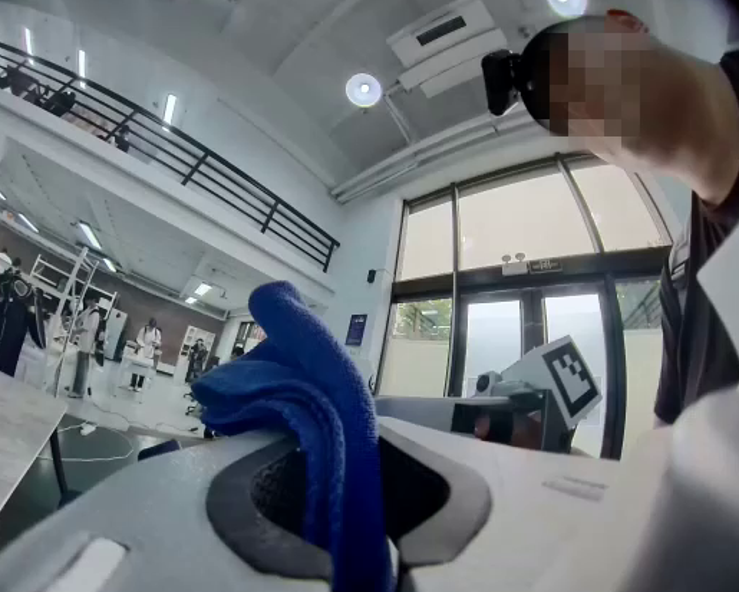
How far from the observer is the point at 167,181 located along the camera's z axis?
5.783ft

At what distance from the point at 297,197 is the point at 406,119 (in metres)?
2.417

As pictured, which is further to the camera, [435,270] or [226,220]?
[435,270]

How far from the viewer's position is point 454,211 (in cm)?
325.8

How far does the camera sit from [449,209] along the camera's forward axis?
134.32 inches

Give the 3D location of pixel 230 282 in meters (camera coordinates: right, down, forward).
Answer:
(-2.996, -0.334, 4.161)

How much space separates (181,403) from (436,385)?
5.290 meters

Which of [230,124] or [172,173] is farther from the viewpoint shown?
[230,124]

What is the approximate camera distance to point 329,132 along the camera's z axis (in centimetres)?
392.1

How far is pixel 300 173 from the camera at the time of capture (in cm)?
389.0

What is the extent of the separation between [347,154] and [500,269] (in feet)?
12.755

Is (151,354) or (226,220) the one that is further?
(151,354)

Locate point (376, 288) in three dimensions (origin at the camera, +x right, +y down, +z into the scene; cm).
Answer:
(10.5, -11.7, 317.1)

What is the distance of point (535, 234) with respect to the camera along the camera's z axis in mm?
2389

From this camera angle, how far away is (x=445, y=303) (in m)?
2.806

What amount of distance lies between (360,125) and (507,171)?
278.1 cm

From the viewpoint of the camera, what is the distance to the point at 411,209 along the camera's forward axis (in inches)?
157.60

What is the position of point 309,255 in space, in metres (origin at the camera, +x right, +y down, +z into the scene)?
(-1.057, -0.736, 3.730)

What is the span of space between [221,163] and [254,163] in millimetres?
703

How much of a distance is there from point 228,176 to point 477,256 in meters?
3.704

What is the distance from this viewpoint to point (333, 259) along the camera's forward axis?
418.0cm
